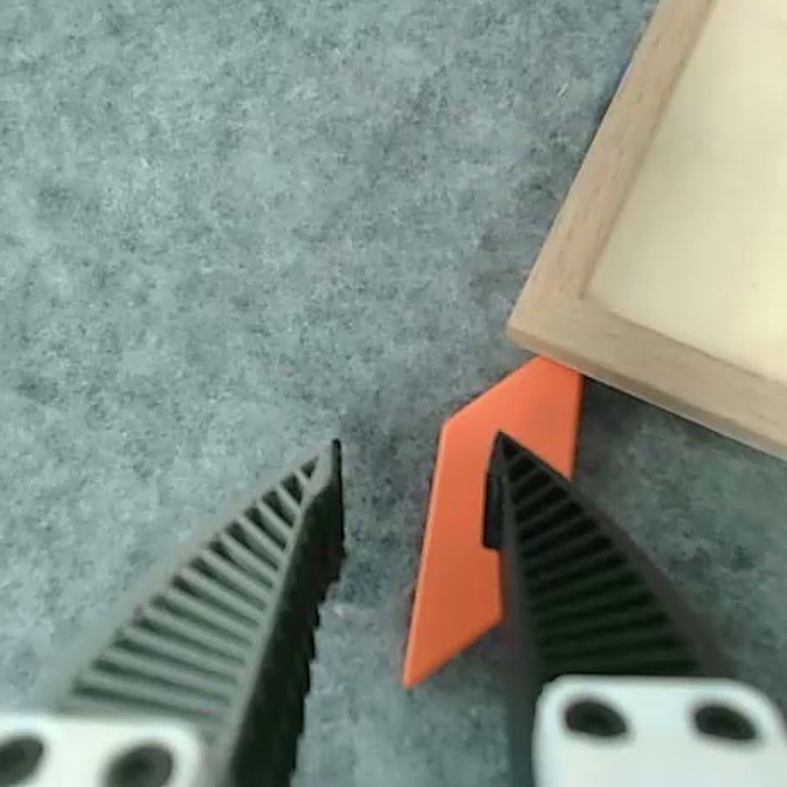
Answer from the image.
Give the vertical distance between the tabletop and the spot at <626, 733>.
0.08 metres.
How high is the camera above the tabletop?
0.15 metres.
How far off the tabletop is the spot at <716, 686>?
0.07 metres.
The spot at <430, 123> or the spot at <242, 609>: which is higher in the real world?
The spot at <242, 609>.
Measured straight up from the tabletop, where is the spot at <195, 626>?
0.06 metres.
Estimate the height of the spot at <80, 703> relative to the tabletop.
0.07 metres.
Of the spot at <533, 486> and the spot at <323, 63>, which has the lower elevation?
The spot at <323, 63>.
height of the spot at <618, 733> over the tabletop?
0.07 metres.
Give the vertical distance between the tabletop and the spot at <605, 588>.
0.06 metres.
